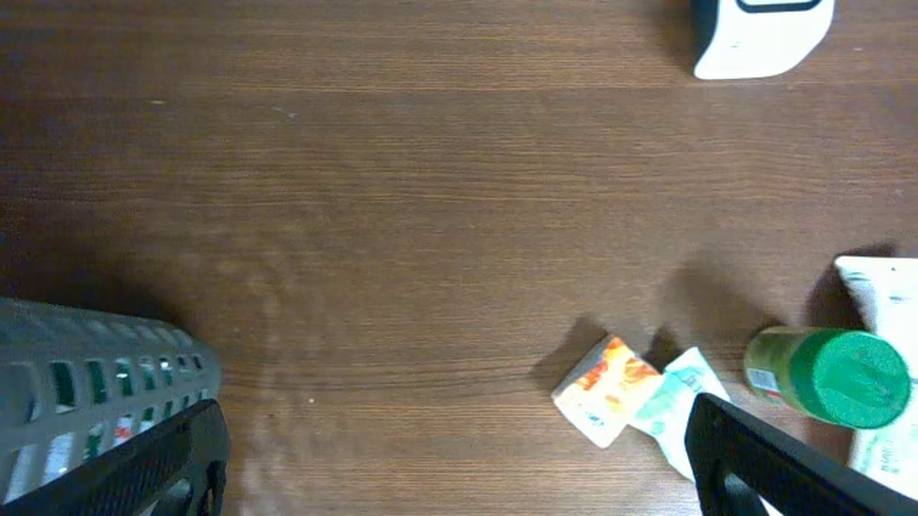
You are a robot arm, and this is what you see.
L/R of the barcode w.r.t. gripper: right
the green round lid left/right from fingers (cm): 26.7 to the right
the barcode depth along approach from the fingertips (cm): 21.5
